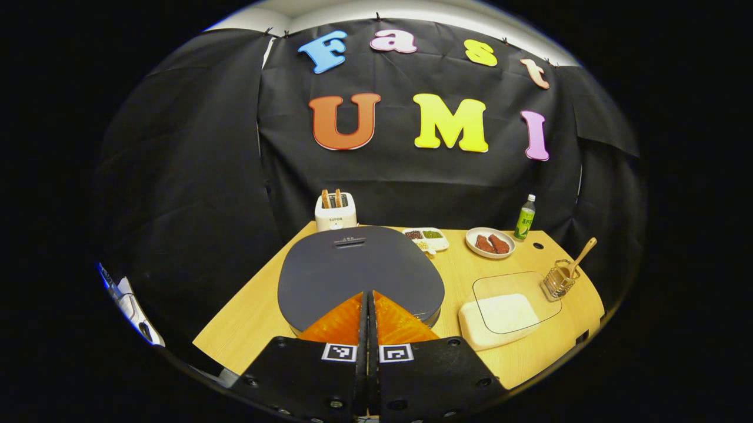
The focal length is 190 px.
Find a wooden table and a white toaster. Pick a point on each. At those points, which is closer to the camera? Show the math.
Wooden table: pixel (247, 319), depth ≈ 27.2 cm
White toaster: pixel (335, 212), depth ≈ 54.3 cm
Comparison: 27.2 < 54.3
Answer: wooden table
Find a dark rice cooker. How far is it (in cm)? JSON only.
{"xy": [358, 268], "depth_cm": 21.3}
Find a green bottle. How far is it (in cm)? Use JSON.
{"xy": [524, 210], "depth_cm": 52.9}
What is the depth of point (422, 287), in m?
0.179
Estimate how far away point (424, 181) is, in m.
0.759
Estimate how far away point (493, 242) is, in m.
0.562
